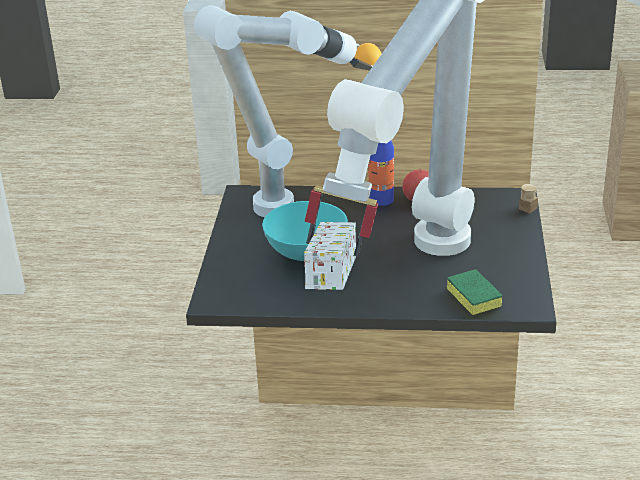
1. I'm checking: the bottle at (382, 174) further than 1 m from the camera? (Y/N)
Y
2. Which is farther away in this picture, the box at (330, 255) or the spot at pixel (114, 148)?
the spot at pixel (114, 148)
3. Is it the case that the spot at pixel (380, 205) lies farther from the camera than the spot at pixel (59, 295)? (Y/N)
N
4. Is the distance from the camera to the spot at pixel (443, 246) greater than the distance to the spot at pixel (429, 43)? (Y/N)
Y
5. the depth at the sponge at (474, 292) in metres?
2.29 m
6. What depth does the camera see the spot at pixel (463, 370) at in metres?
3.31 m
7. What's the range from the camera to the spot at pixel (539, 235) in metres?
2.51 m
